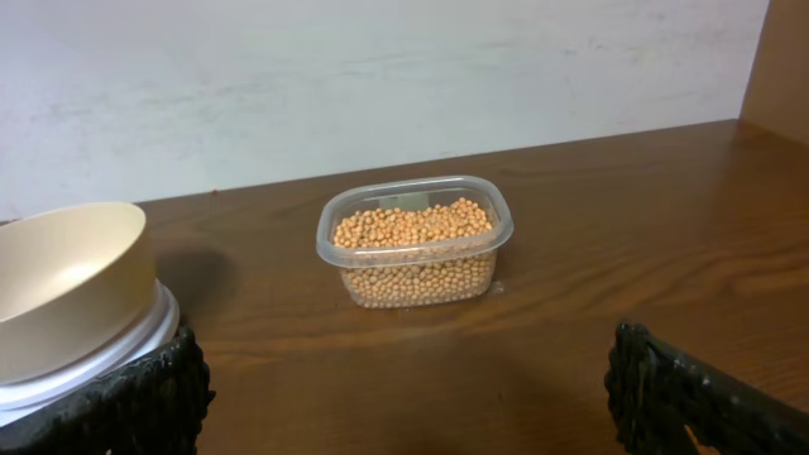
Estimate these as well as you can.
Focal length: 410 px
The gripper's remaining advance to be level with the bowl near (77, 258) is 25 centimetres.
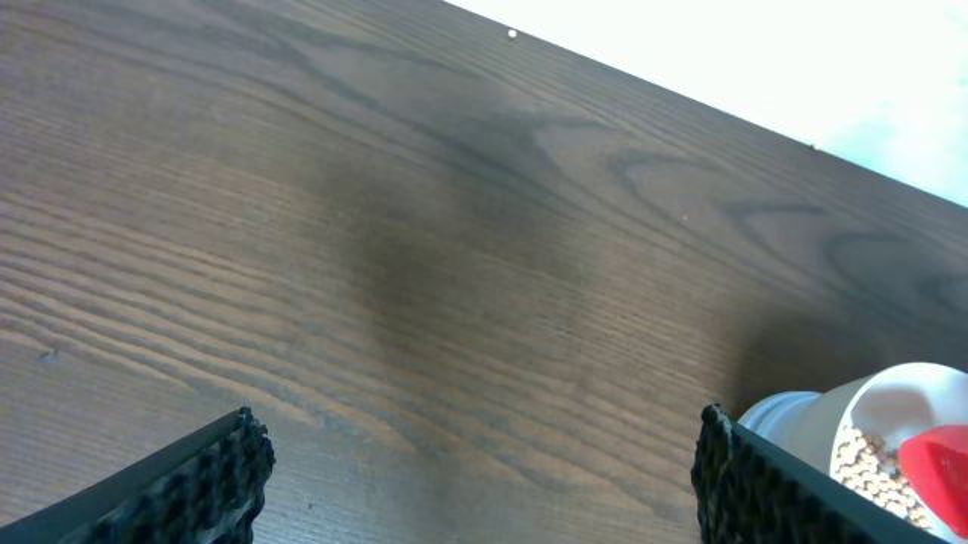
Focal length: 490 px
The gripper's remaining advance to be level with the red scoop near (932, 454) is 12 centimetres.
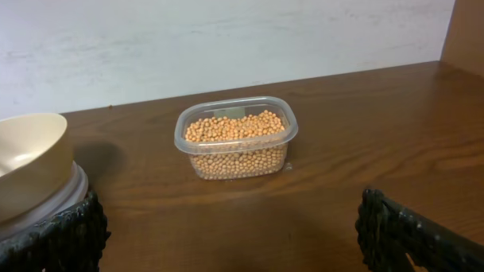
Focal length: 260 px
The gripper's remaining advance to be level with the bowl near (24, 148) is 25 centimetres.
